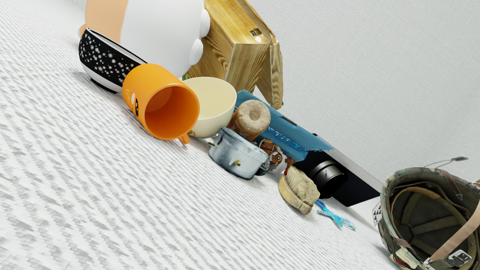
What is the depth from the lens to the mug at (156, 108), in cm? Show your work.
Edges: (126, 76), (192, 128)
True span parallel to the image plane ≈ 11.8 cm
Apparent span = √((192 - 126)² + (128 - 76)²) = 84 px
Focal length ≈ 340 px
Distance from the camera = focal length × true span / apparent span = 340 × 11.8 / 84 = 47.8 cm
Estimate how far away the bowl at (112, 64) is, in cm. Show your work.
Edges: (86, 27), (143, 64)
True span parallel to the image plane ≈ 10.4 cm
Apparent span = √((143 - 86)² + (64 - 27)²) = 68 px
Distance from the camera = focal length × true span / apparent span = 340 × 10.4 / 68 = 52.0 cm
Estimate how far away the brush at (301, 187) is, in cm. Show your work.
Edges: (281, 176), (314, 202)
True span parallel to the image plane ≈ 7.5 cm
Apparent span = √((314 - 281)² + (202 - 176)²) = 42 px
Distance from the camera = focal length × true span / apparent span = 340 × 7.5 / 42 = 60.7 cm
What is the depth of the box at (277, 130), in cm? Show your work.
Edges: (239, 90), (330, 150)
True span parallel to the image plane ≈ 22.2 cm
Apparent span = √((330 - 239)² + (150 - 90)²) = 109 px
Distance from the camera = focal length × true span / apparent span = 340 × 22.2 / 109 = 69.2 cm
